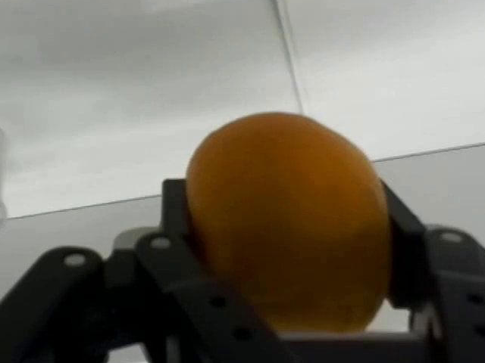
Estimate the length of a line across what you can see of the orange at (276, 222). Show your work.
Real span ~ 4.9 cm
Opposite edges: (191, 222), (389, 222)
Apparent span = 389 - 191 = 198 px
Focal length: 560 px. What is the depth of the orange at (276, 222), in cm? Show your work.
Depth = focal length * real span / apparent span = 560 * 4.9 / 198 = 13.9 cm
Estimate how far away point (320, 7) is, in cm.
23.9
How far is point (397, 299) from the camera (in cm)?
13.7
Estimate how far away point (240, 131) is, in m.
0.151
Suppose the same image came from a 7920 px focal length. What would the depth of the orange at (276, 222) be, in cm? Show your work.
Depth = focal length * real span / apparent span = 7920 * 4.9 / 198 = 196.0 cm
